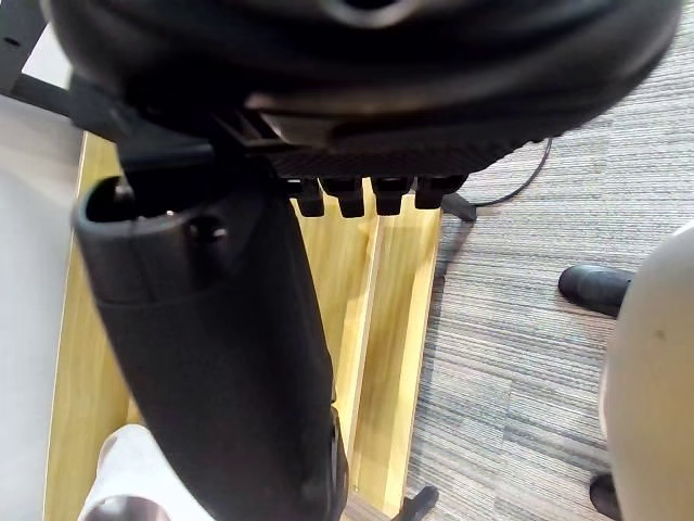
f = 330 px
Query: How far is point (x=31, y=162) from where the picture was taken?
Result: Around 310 mm.
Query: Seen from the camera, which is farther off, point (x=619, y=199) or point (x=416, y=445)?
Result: Point (x=416, y=445) sits farther back.
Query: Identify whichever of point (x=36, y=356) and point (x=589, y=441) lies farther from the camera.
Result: That would be point (x=589, y=441).
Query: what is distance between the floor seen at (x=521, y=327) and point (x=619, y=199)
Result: My estimate is 241 mm.
